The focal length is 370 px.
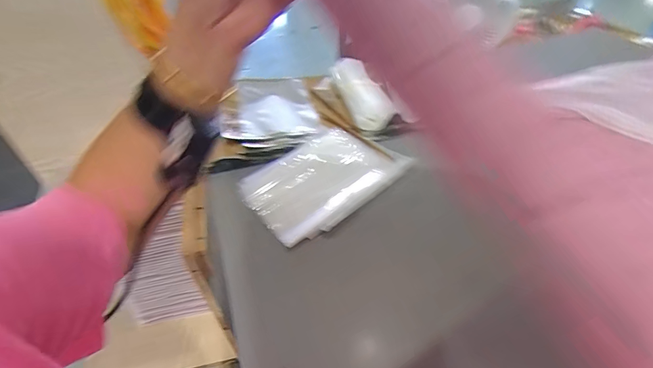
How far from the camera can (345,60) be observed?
3.024 ft

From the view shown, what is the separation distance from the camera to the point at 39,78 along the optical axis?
2.118 feet

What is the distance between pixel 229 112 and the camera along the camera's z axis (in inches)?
32.89

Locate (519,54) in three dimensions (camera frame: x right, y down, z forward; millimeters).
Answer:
(876, -588, 1675)

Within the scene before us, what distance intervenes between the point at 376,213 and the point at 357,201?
3.9 cm

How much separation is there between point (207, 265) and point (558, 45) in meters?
1.685

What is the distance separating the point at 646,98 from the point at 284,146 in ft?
2.452

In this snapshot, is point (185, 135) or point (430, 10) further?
point (430, 10)

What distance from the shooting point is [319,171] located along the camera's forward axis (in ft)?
2.291

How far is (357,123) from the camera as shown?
782 mm

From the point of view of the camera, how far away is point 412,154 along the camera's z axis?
0.726 meters

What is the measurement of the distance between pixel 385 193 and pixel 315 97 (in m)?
0.372

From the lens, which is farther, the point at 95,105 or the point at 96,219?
the point at 95,105

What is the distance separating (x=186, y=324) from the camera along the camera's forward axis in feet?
2.872

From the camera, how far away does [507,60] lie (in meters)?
1.688

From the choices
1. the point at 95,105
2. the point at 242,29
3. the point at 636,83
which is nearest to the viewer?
the point at 242,29

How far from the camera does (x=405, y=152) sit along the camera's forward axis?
0.736 meters

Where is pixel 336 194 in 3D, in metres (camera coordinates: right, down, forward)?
(0.018, 0.019, 0.652)

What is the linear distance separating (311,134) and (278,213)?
23.3cm

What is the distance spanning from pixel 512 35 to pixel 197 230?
5.315 feet

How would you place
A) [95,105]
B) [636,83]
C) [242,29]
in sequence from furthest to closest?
[636,83]
[95,105]
[242,29]

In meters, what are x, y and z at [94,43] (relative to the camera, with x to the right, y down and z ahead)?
(-0.382, -0.232, 0.610)
